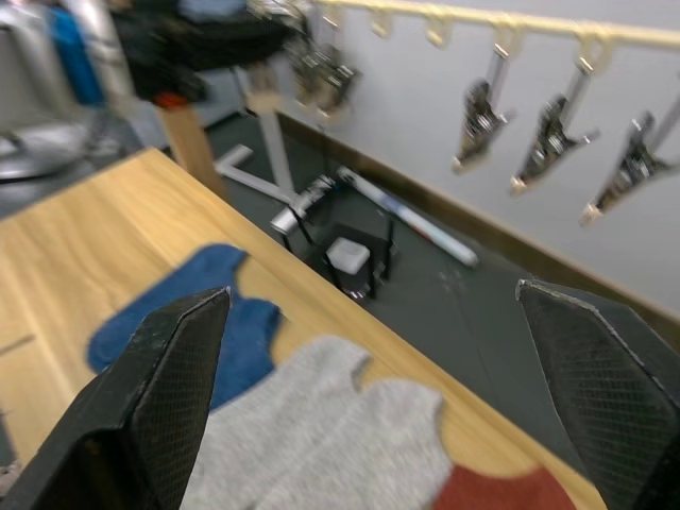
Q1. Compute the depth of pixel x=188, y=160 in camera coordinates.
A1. 0.595 meters.

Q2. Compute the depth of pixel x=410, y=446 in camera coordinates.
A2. 0.303 meters.

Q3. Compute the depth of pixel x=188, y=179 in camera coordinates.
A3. 0.580 meters.

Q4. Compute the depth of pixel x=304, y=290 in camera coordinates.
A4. 0.420 meters.

